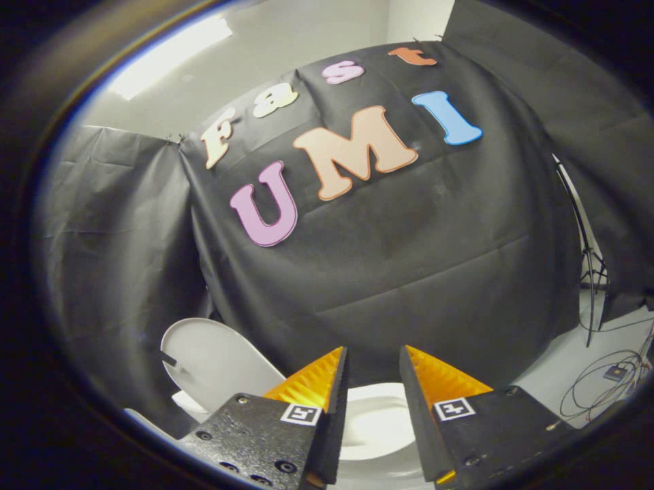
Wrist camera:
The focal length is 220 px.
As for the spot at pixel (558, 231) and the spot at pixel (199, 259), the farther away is the spot at pixel (199, 259).
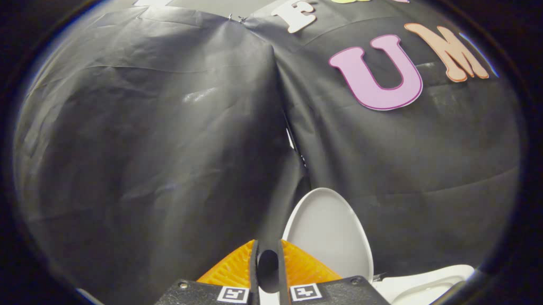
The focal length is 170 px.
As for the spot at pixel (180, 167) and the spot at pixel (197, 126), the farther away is the spot at pixel (197, 126).
